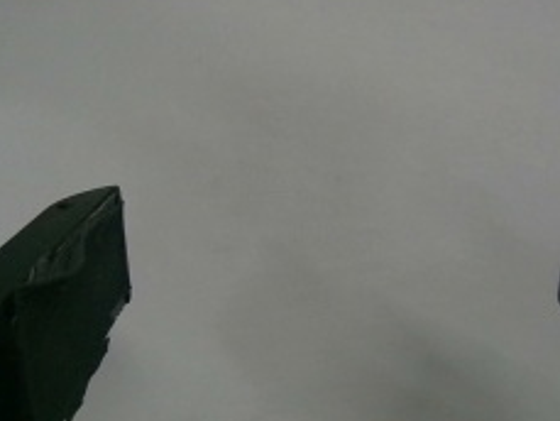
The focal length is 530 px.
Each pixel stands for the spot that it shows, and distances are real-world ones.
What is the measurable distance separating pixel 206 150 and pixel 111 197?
0.211ft

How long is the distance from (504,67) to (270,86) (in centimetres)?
7.9

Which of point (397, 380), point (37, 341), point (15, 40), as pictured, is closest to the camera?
point (37, 341)

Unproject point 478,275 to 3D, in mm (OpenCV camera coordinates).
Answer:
(51, 17, 137)

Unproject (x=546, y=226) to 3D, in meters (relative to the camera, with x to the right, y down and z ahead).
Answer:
(0.073, 0.004, 0.144)

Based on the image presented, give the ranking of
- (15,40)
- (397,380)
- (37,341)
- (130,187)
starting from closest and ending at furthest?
1. (37,341)
2. (397,380)
3. (130,187)
4. (15,40)

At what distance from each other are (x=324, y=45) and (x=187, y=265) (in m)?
0.088

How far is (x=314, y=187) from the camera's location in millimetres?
148

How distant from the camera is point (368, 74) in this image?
0.170m

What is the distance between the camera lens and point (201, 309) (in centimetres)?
13.1

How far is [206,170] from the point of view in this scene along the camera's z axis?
0.151 metres

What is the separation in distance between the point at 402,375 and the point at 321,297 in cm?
2.6

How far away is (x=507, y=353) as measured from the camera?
0.127m

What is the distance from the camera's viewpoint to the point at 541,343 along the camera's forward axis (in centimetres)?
12.8

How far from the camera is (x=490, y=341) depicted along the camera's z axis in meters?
0.128

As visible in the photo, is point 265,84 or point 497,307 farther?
point 265,84

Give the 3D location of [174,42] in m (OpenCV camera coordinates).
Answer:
(-0.035, -0.056, 0.174)

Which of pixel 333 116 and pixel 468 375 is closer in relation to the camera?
pixel 468 375

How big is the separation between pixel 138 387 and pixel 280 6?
0.432 feet

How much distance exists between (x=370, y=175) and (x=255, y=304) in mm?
50

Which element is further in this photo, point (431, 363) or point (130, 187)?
point (130, 187)

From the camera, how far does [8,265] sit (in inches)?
2.80

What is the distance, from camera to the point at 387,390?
123 millimetres
